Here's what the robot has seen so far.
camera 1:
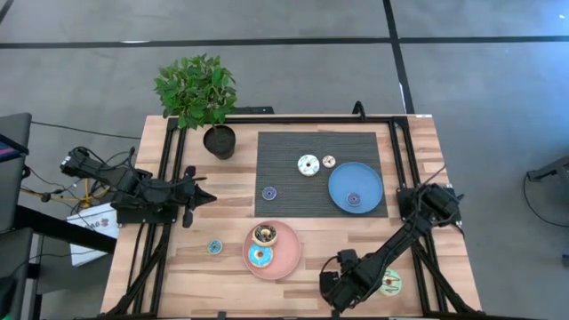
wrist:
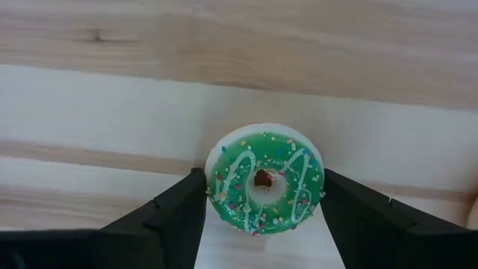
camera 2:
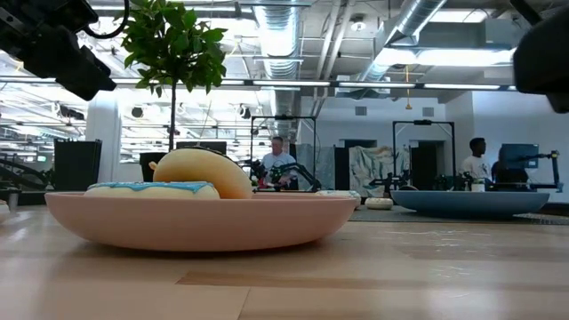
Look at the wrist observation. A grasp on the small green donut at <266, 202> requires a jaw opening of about 4.4 cm.
